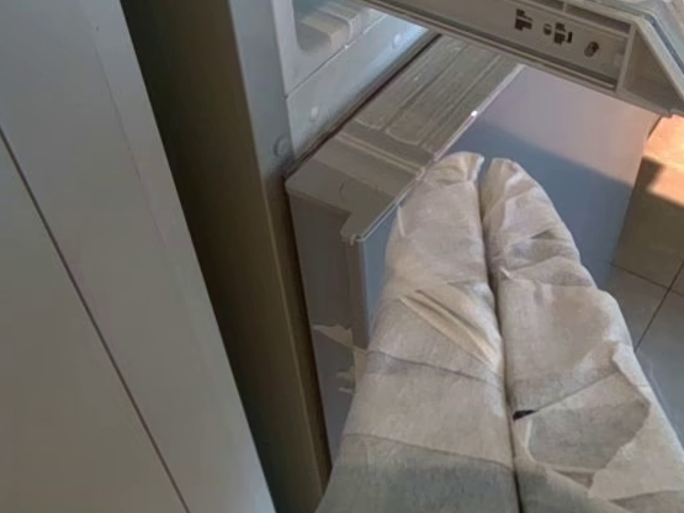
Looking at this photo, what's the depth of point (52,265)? That's 363 mm.
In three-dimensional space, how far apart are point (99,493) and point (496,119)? About 323 mm.
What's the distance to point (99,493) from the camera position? Close to 472 mm.
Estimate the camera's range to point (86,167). Around 356 mm.
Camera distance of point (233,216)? Roughly 467 mm from the viewpoint.
